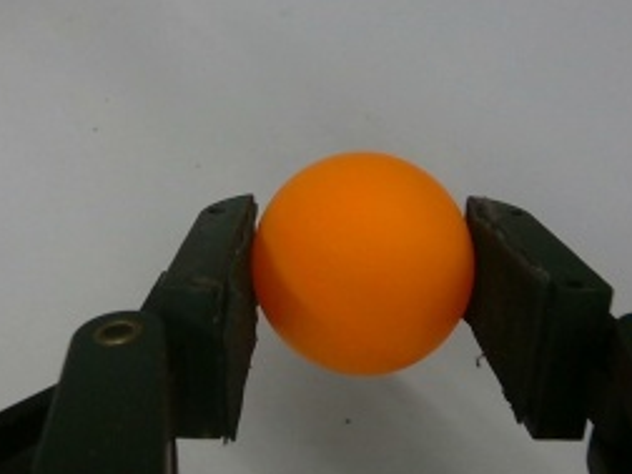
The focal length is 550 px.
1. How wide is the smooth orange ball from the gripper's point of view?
3.5 cm.
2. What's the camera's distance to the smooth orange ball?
7.9 cm.
